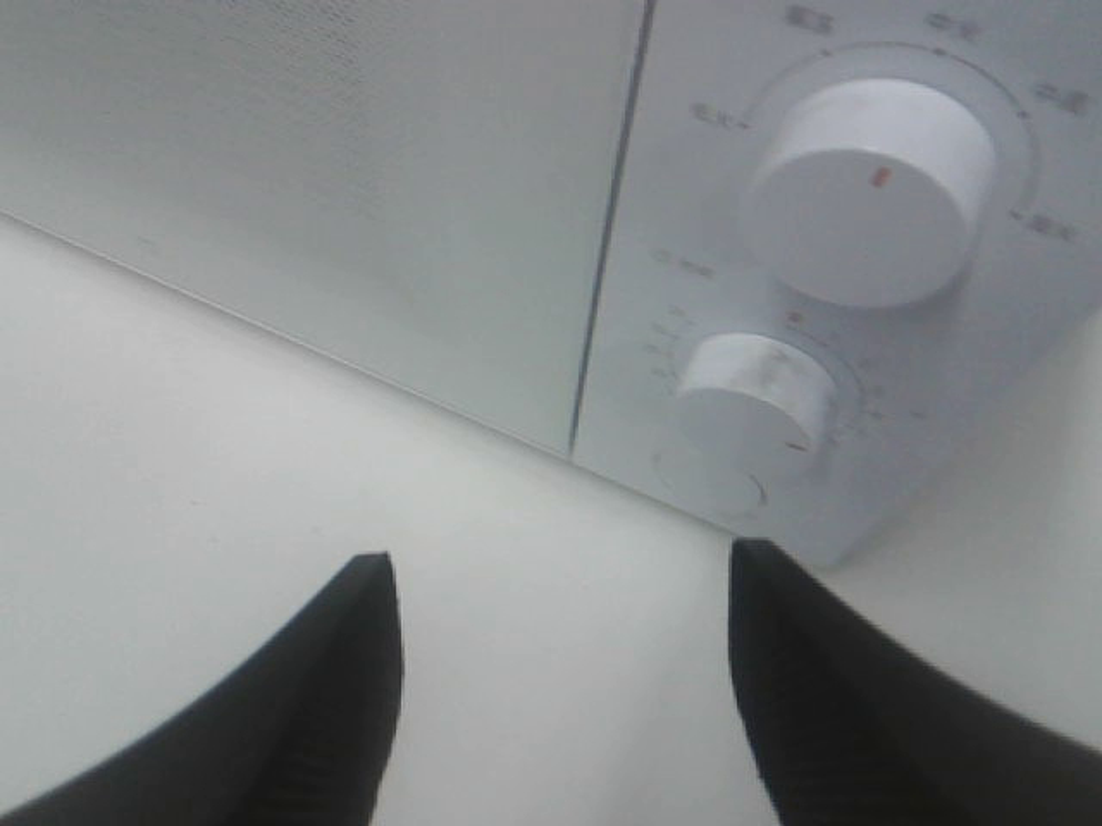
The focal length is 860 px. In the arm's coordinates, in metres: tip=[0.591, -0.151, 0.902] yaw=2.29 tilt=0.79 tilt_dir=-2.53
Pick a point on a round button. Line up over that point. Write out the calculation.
Round button: pixel (713, 491)
Where the gripper would land: (476, 696)
Error right in the image ≈ 0.070 m
Error up in the image ≈ 0.058 m
Image right, in the arm's axes = (cos(yaw), sin(yaw)) = (cos(2.29), sin(2.29)) = (-0.659, 0.752)
Image up, in the arm's axes = (-sin(yaw), cos(yaw)) = (-0.752, -0.659)
Move = error right * image right + error up * image up = 0.070 * (-0.659, 0.752) + 0.058 * (-0.752, -0.659) = (-0.090, 0.014) m
Target = tip + move = (0.591, -0.151) + (-0.090, 0.014) = (0.501, -0.137) m
Length of the move = sqrt((-0.090)^2 + 0.014^2) = 0.091 m
Already lined up (within 0.02 m)? 0.091 >= 0.02, so no
